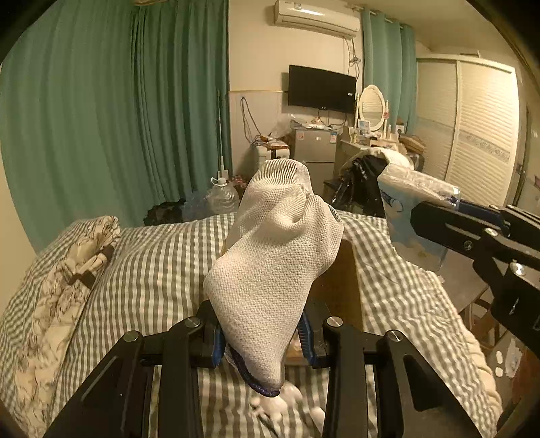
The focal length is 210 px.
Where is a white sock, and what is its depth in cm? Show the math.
Position in the image: (284, 238)
Edge pixels: (224, 254), (309, 290)
Span in the image = √((309 - 224)² + (290 - 254)²) = 92 px
True span ≈ 3.9 cm
Depth = focal length · true span / span in the image = 210 · 3.9 / 92 = 8.9 cm
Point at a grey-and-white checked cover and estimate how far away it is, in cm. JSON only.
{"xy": [151, 285], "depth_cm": 34.3}
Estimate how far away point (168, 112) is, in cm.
166.7
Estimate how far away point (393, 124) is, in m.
1.840
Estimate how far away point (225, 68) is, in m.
1.509
